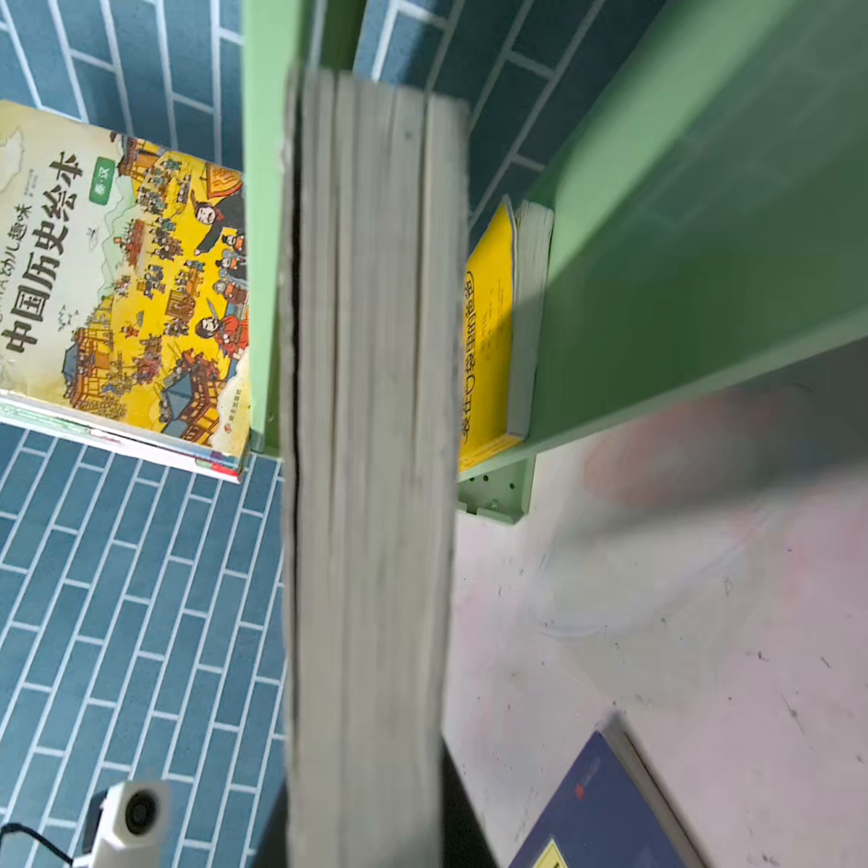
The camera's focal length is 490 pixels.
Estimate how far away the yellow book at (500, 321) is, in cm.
27.9
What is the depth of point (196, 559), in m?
0.731
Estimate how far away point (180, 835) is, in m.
0.615
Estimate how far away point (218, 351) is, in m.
0.366
